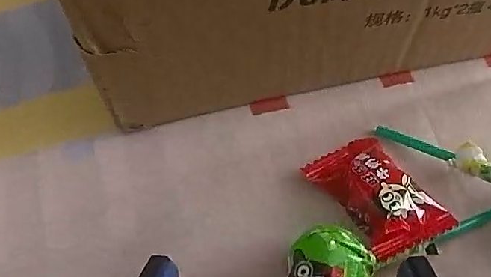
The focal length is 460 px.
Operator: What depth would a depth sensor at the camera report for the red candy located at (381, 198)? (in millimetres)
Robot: 131 millimeters.
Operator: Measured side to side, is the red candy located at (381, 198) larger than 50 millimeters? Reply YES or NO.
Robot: NO.
